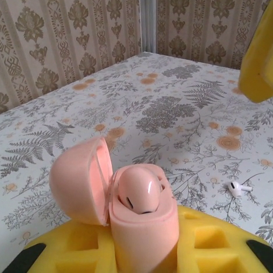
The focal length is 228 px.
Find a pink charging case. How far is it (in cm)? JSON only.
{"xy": [79, 180], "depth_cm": 5.9}
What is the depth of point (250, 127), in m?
0.43
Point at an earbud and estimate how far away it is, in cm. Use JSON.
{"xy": [141, 194], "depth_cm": 6.2}
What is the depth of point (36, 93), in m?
0.57
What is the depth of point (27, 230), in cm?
27.3
